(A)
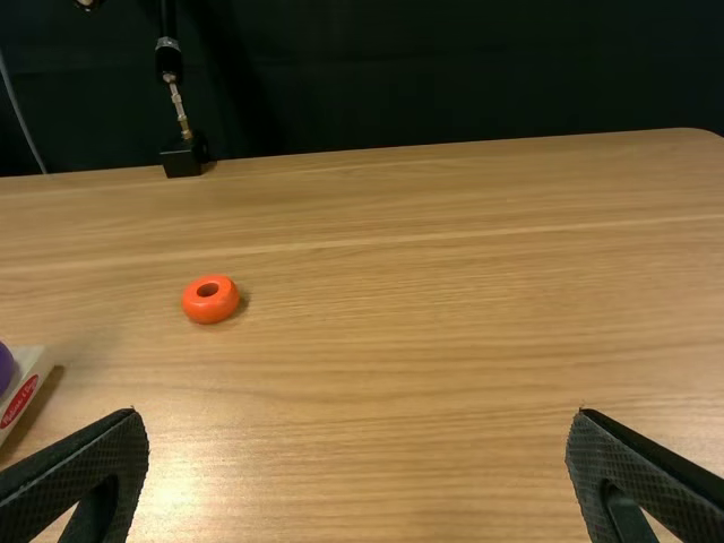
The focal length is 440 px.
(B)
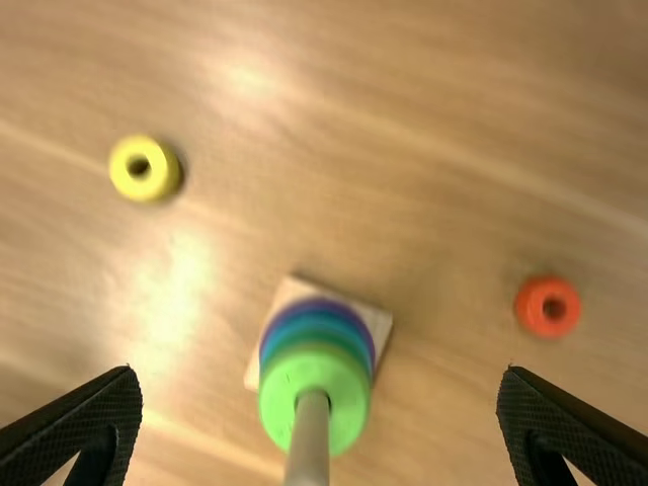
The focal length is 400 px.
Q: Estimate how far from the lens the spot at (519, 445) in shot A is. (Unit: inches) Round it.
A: 10 inches
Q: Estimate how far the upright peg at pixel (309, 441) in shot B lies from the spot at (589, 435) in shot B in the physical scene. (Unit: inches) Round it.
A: 4 inches
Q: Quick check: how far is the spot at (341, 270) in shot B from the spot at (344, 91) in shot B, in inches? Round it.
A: 5 inches
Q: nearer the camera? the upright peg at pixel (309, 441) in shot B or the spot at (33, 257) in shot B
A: the upright peg at pixel (309, 441) in shot B
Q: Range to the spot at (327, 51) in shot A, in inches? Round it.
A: 25 inches
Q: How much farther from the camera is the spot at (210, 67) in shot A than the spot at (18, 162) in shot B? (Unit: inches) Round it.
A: 14 inches
